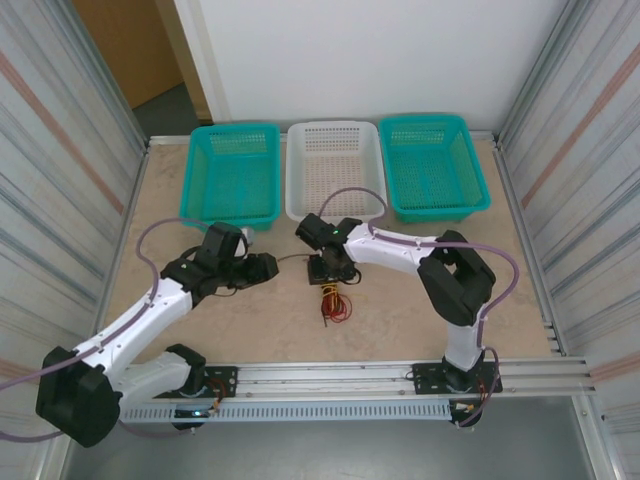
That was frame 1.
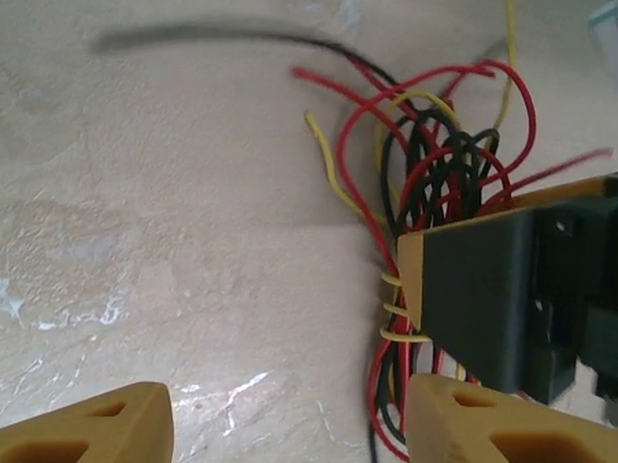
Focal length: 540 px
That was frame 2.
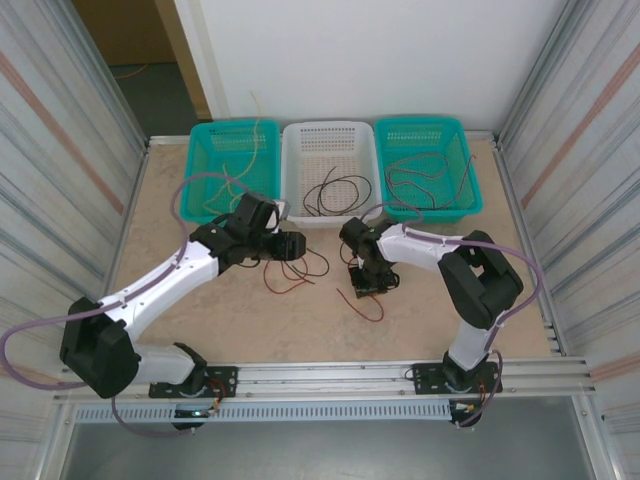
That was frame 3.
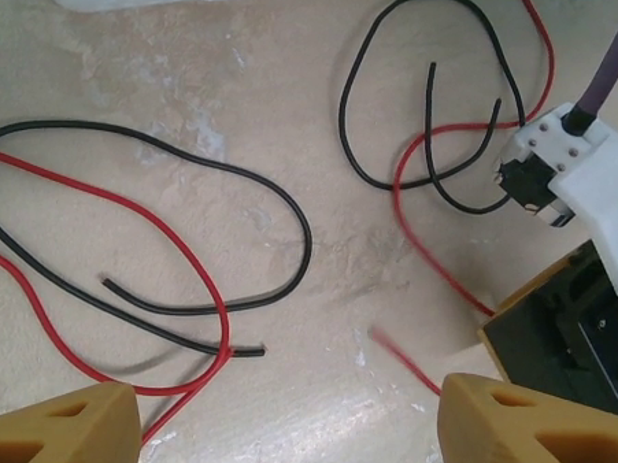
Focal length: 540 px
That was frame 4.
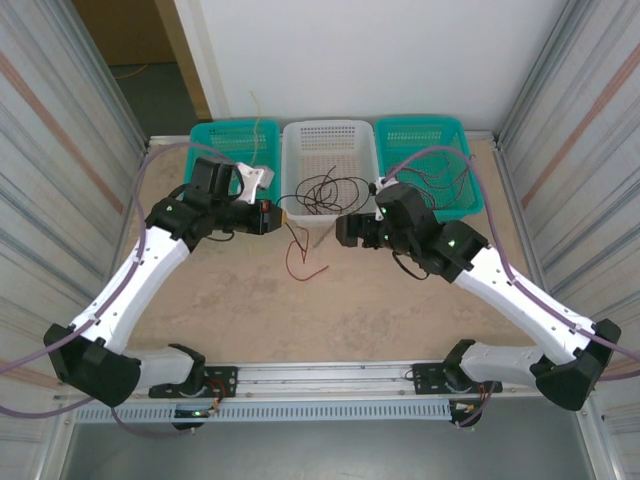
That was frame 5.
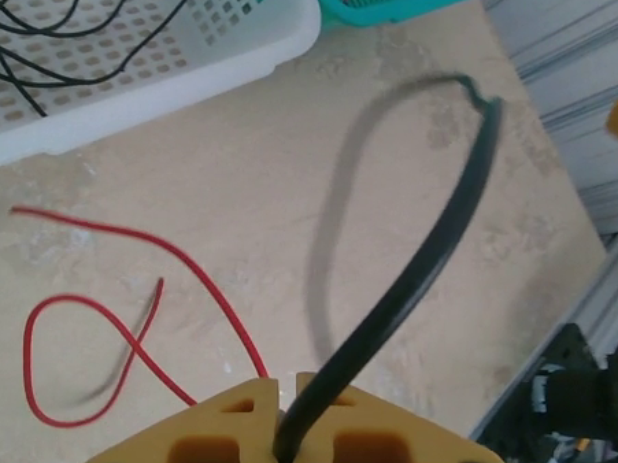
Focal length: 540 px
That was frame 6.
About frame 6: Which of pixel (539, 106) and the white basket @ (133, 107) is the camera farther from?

pixel (539, 106)

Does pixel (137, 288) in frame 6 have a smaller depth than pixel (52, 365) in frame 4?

no

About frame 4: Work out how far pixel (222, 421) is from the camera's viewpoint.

241 mm

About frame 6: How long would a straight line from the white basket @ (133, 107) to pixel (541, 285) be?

503 mm

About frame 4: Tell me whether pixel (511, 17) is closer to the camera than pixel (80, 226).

no

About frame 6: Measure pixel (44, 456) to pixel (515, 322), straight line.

449 mm

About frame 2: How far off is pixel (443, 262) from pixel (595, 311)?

46 mm

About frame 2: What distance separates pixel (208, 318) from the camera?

209 mm

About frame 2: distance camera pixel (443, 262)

179 mm

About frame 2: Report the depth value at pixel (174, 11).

189 mm

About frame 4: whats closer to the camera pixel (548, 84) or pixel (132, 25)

pixel (132, 25)

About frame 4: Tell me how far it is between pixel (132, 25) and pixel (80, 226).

94 mm

